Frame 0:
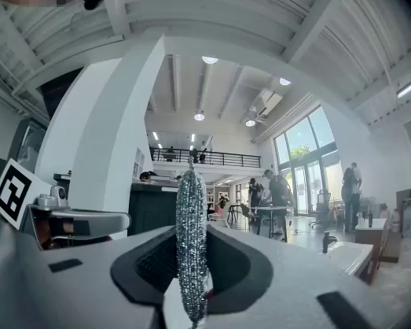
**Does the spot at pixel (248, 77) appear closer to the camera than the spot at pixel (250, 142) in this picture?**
Yes

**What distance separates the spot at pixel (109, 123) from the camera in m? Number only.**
0.42

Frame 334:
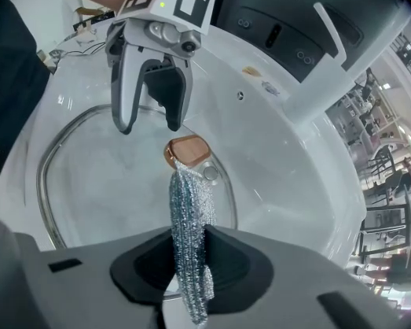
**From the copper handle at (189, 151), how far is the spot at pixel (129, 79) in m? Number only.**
0.10

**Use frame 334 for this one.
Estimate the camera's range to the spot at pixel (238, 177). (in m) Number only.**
0.30

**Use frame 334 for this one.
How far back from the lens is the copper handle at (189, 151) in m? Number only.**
0.14

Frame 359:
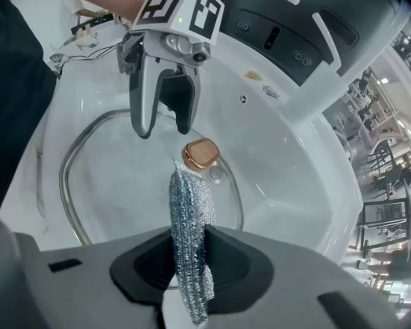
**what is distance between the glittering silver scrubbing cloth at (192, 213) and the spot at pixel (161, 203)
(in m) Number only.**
0.19

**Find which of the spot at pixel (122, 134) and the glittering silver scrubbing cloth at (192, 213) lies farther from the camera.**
spot at pixel (122, 134)

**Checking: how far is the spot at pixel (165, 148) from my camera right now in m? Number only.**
0.29

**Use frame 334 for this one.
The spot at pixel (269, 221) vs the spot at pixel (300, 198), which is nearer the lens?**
spot at pixel (300, 198)

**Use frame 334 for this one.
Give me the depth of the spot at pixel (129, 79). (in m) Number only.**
0.09

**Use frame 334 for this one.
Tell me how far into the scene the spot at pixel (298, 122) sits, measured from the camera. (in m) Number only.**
0.17

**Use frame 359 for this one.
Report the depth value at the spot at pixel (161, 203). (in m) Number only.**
0.25

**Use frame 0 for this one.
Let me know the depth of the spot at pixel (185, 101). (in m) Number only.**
5.87

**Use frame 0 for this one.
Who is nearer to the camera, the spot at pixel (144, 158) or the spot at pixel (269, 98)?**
spot at pixel (144, 158)

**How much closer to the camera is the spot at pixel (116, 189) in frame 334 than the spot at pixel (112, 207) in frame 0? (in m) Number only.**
0.19

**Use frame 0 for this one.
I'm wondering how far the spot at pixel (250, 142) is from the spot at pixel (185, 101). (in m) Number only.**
4.34

